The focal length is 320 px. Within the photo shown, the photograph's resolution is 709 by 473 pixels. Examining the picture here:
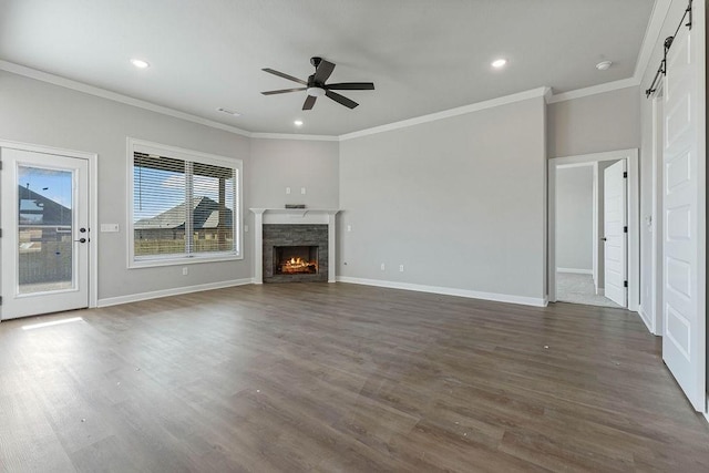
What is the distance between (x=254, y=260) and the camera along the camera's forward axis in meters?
6.57

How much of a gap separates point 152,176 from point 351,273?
13.0 feet

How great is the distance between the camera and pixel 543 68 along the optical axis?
153 inches

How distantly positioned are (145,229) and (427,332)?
15.2 feet

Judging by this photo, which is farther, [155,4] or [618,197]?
[618,197]

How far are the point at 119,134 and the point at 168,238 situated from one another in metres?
1.74

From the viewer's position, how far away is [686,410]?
6.30 feet

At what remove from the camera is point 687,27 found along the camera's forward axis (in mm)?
2094

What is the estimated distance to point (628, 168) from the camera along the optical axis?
4.30 m

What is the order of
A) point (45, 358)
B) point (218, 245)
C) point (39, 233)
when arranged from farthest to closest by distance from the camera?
1. point (218, 245)
2. point (39, 233)
3. point (45, 358)

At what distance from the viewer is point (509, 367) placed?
8.32 ft

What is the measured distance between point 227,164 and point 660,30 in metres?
6.25

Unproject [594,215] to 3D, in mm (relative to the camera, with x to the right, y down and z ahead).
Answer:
(4363, -383, 5785)

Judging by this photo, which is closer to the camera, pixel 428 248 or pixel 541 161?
pixel 541 161

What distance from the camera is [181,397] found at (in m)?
2.09

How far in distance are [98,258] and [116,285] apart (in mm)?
471

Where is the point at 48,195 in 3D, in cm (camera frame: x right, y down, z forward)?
(-401, -54, 416)

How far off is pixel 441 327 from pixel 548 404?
1.61 metres

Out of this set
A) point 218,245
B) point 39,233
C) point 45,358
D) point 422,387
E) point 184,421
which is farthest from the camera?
point 218,245

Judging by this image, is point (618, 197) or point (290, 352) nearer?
point (290, 352)

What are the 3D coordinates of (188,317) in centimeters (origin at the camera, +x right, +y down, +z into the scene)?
(-208, 102, 400)

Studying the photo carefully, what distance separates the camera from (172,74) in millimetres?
4039

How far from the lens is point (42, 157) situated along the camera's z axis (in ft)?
13.4
